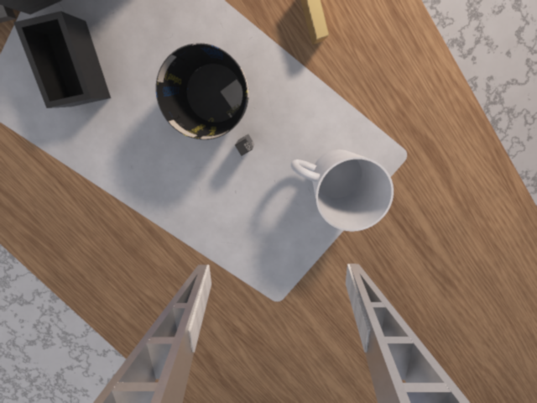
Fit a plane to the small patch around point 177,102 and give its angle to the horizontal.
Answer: around 80 degrees
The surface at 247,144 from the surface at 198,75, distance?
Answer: around 11.3 cm
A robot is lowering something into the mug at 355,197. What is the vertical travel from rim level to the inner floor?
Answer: around 9.7 cm
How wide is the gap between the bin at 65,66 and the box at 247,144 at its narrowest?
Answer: around 17.1 cm
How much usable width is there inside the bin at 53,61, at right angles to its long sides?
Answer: around 4.2 cm
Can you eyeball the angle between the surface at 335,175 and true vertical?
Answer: around 90 degrees
